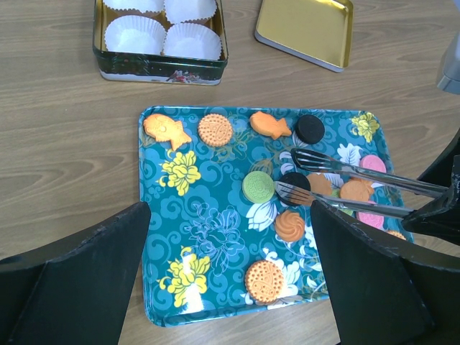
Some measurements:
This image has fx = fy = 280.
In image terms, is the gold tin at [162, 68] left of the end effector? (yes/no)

Yes.

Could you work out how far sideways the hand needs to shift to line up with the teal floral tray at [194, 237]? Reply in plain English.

Estimate: 0.044 m to the left.

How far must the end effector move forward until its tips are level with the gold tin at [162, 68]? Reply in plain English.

Roughly 0.261 m.

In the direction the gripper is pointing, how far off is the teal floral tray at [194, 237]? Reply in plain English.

The teal floral tray at [194, 237]: 0.077 m.

